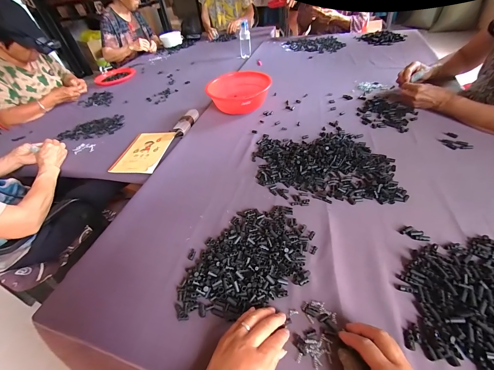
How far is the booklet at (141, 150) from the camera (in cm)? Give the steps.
Edge pixels: (108, 171), (176, 133)
True size: about 25.7 cm
Size in the image = sqrt((176 - 108)^2 + (171 - 133)^2) = 78 px
Focal length: about 230 px
Distance = focal length * true size / size in the image = 230 * 25.7 / 78 = 75.8 cm
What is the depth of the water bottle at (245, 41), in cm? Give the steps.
Edge pixels: (244, 20), (246, 58)
True size: about 23.0 cm
Size in the image = sqrt((246 - 244)^2 + (58 - 20)^2) = 38 px
Distance = focal length * true size / size in the image = 230 * 23.0 / 38 = 139.2 cm
